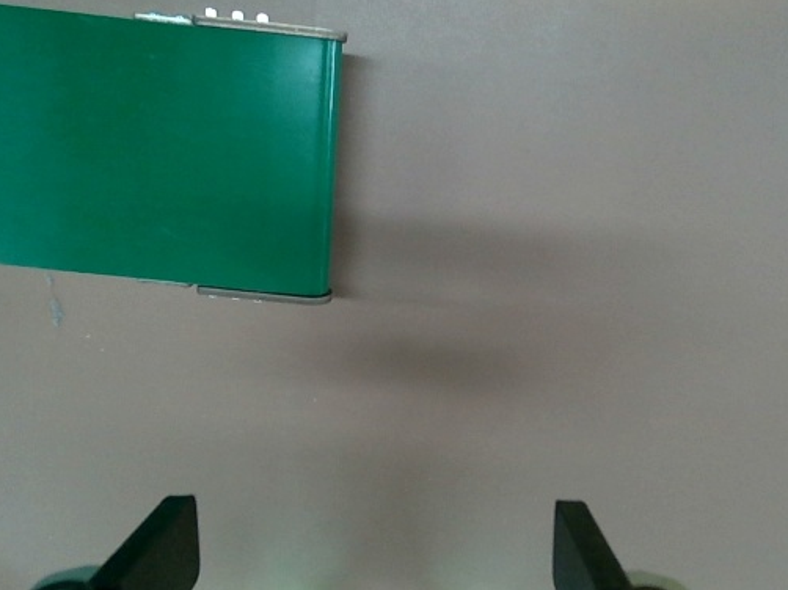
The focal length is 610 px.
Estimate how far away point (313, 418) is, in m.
0.483
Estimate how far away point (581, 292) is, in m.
0.446
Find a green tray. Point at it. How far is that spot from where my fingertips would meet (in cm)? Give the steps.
Where the fingertips would meet: pixel (381, 515), depth ≈ 16.4 cm
Green tray: pixel (160, 151), depth ≈ 35.0 cm
Forward = object depth - fingertip depth = 35.0 - 16.4 = 18.6 cm
Right of the fingertips ≈ -14.0 cm
Down from the fingertips ≈ -14.3 cm
Distance = √(forward² + right² + down²) = √(18.6² + (-14.0)² + (-14.3)²) = 27.3 cm
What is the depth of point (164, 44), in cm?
33.1
